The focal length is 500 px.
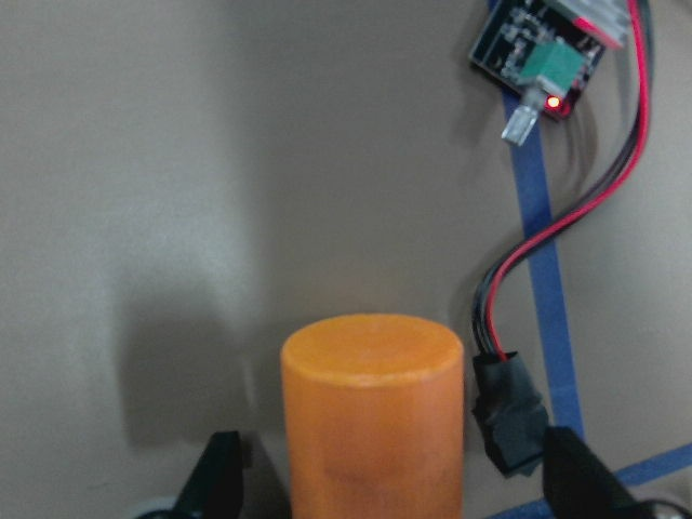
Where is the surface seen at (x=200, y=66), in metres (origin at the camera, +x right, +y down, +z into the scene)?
(-0.038, -0.050, 0.129)

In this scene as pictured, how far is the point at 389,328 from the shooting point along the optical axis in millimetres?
139

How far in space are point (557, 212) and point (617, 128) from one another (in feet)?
0.103

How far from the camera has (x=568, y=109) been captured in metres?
0.146

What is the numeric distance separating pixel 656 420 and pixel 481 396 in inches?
2.91

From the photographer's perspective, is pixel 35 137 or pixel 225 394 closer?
pixel 35 137

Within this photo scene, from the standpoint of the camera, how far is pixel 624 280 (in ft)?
0.540

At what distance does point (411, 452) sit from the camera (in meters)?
0.116

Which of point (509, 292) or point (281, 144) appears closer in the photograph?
point (281, 144)

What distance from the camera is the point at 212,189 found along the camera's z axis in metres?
0.136

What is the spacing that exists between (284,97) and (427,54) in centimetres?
4.1

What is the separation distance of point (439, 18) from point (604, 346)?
11.7 cm

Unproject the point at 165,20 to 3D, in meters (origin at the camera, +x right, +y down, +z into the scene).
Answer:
(-0.046, -0.061, 0.126)

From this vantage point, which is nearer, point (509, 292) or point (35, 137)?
point (35, 137)

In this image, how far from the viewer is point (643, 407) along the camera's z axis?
0.177 metres

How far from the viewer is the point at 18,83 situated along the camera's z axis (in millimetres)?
122

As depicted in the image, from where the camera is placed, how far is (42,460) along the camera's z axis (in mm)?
142

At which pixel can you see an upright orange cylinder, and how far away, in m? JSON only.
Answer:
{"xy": [373, 416], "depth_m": 0.113}
